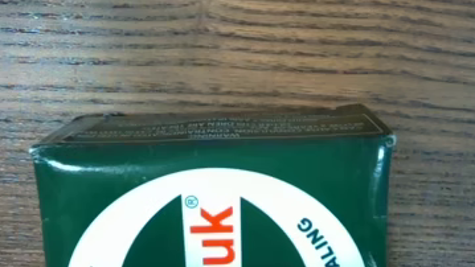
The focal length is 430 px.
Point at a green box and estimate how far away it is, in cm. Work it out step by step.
Position in the image: (215, 212)
Edge pixels: (44, 241), (384, 241)
Apparent span = 384 - 44 = 340 px
Actual span ≈ 6.3 cm
Depth = focal length × actual span / apparent span = 430 × 6.3 / 340 = 8.0 cm
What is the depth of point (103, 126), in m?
0.090
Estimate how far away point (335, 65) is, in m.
0.100
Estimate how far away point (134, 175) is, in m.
0.075
